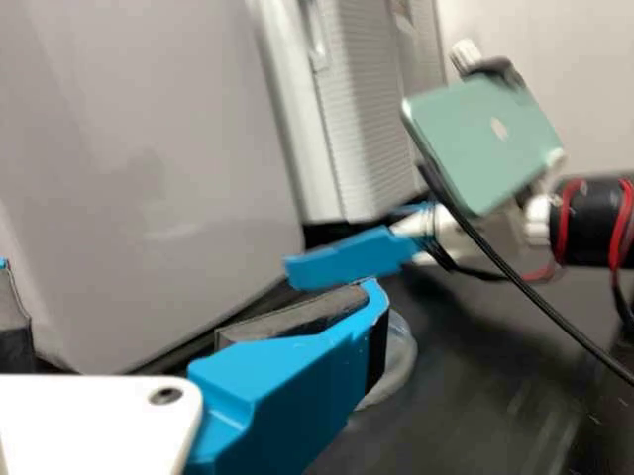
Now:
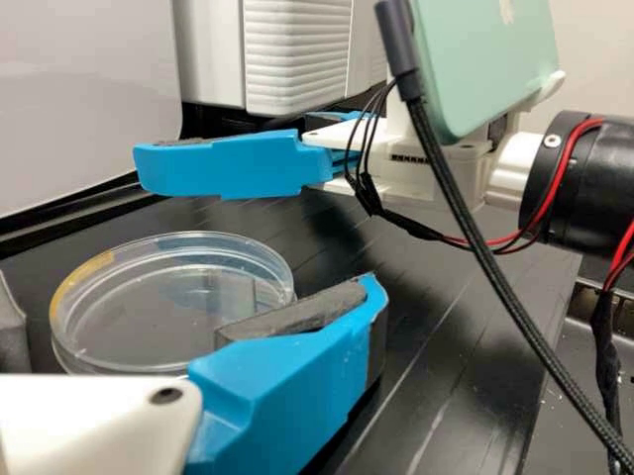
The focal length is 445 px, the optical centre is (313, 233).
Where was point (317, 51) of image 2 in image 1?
[389, 165]
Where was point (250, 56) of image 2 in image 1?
[341, 182]
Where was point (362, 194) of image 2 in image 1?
[440, 260]
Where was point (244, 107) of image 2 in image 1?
[344, 218]
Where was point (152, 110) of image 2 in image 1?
[281, 235]
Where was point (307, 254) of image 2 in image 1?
[414, 312]
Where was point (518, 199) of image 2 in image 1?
[550, 241]
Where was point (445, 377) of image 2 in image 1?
[527, 371]
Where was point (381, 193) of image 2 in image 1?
[455, 257]
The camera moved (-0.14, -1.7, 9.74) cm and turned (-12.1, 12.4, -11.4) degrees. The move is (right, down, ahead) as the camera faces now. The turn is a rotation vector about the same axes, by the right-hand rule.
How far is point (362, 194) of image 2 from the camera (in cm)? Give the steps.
Same point in image 1: (440, 260)
Lens distortion: small
Corrected for the turn = (440, 260) rotated by (12.1, -12.4, 11.4) degrees = (343, 181)
Disparity in x = 343 − 362 = -19 px
Pixels from centre = 343 − 313 = 30 px
Depth = (focal length × move right − pixels from centre × move ahead) / disparity = (445 × (-0.14) − 30 × 9.74) / (-19) = (-62.3 − 292.2) / (-19) = -354.5 / (-19) = 18.7 cm
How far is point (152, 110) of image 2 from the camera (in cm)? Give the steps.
Same point in image 1: (281, 235)
Lens distortion: small
Corrected for the turn = (281, 235) rotated by (12.1, -12.4, 11.4) degrees = (189, 121)
Disparity in x = 189 − 152 = 37 px
Pixels from centre = 189 − 313 = -124 px
Depth = (focal length × move right − pixels from centre × move ahead) / disparity = (445 × (-0.14) − (-124) × 9.74) / 37 = (-62.3 − (-1207.76)) / 37 = 1145.46 / 37 = 31.0 cm
